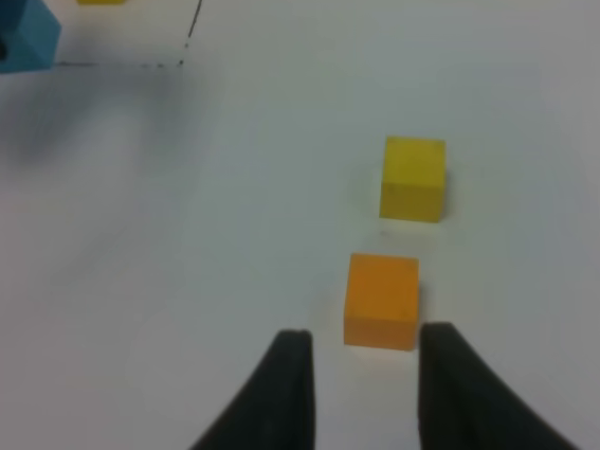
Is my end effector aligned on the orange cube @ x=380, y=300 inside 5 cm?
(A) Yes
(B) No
(B)
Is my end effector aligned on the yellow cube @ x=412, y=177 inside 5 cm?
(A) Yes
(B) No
(B)
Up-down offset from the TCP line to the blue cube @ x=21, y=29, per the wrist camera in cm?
1.7 cm up.
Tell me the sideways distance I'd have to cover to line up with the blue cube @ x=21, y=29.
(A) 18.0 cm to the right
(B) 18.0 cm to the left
(B)
